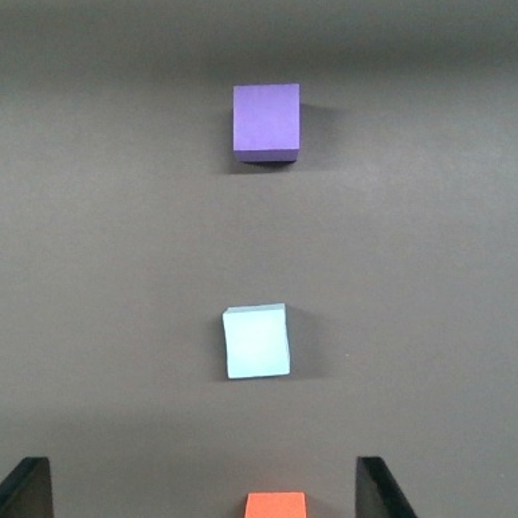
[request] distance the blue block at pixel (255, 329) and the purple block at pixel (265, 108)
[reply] 210 millimetres
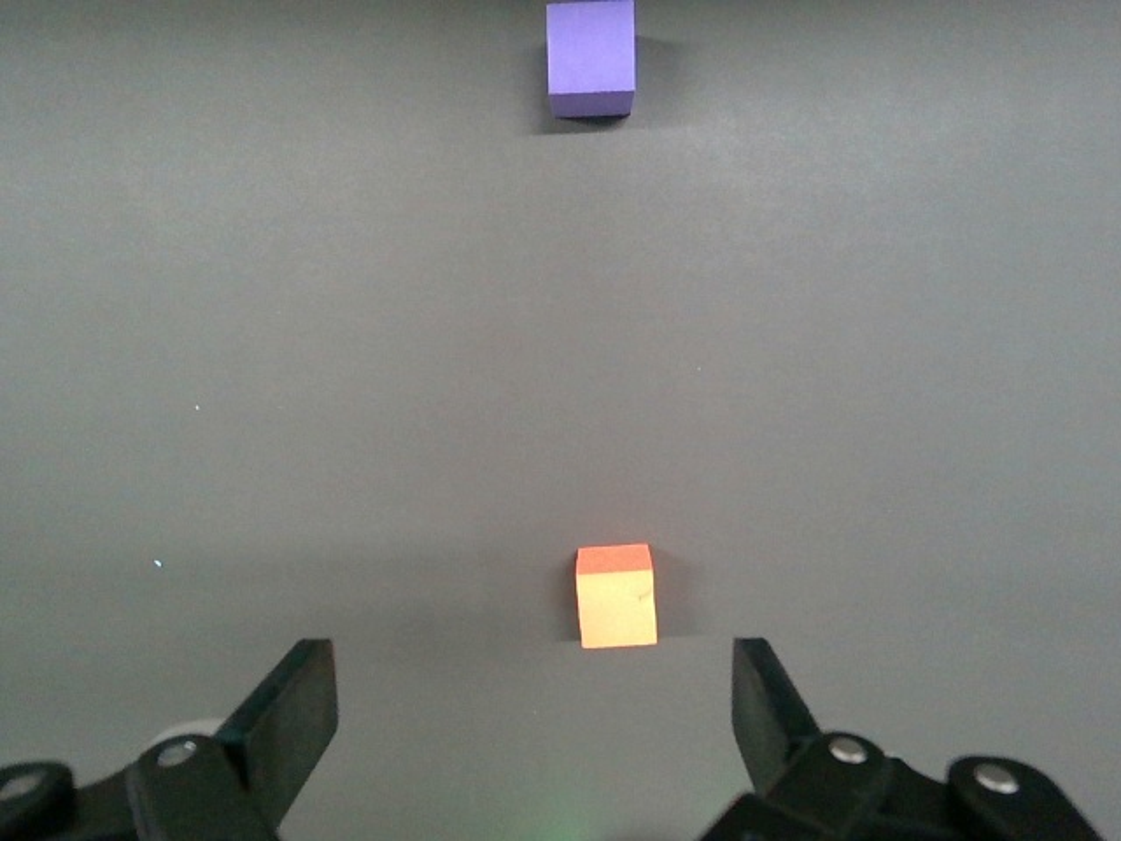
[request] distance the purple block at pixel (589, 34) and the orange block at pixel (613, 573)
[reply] 396 millimetres
